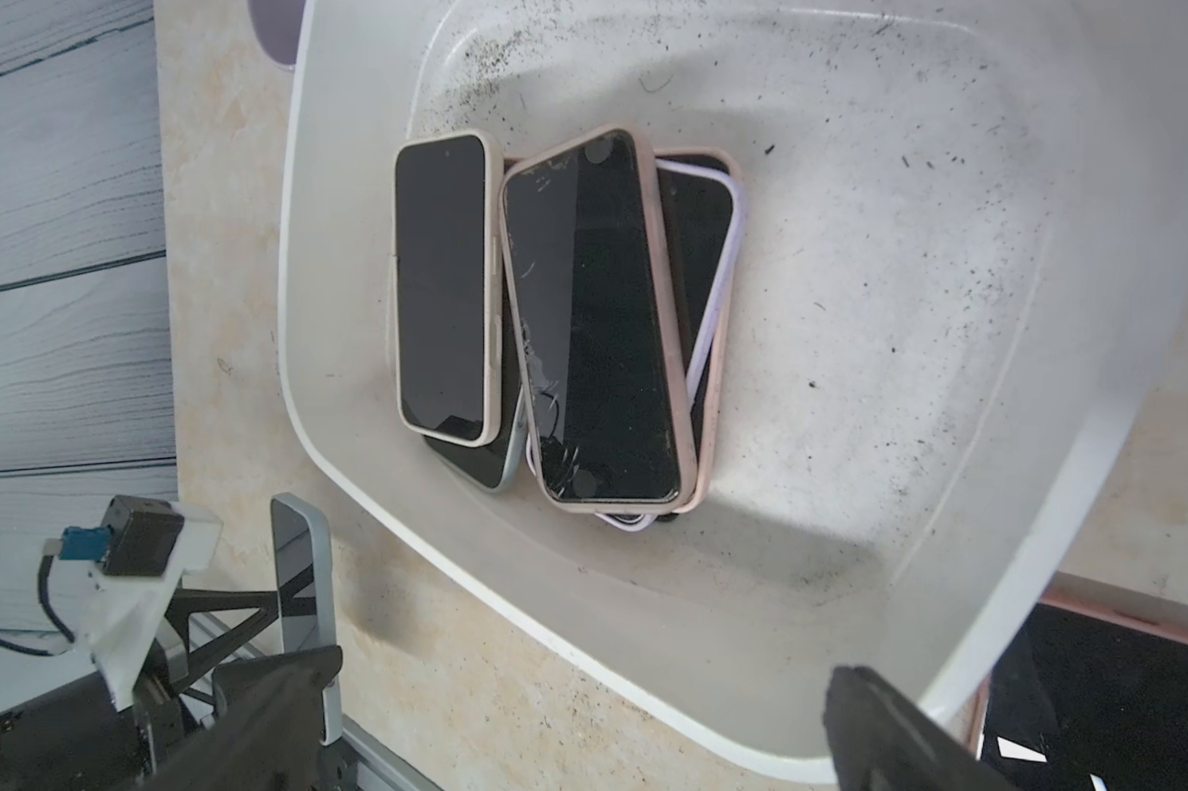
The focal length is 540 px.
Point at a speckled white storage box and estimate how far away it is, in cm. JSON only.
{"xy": [964, 54], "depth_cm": 19.2}
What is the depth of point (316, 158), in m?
0.29
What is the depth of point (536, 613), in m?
0.23
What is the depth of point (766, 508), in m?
0.25
